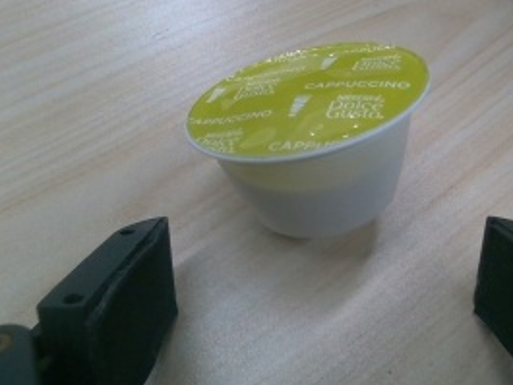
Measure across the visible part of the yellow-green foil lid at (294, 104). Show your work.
Actual span ≈ 5.1 cm
Edge pixels: (189, 126), (428, 78)
Span in the image = sqrt((428 - 189)^2 + (126 - 78)^2) = 244 px
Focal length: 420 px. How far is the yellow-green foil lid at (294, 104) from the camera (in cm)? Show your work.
Distance from the camera = focal length * actual span / span in the image = 420 * 5.1 / 244 = 8.8 cm
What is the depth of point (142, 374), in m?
0.078
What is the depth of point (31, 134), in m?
0.133
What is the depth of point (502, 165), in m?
0.127
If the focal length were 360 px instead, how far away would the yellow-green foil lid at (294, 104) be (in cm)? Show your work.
Distance from the camera = focal length * actual span / span in the image = 360 * 5.1 / 244 = 7.5 cm
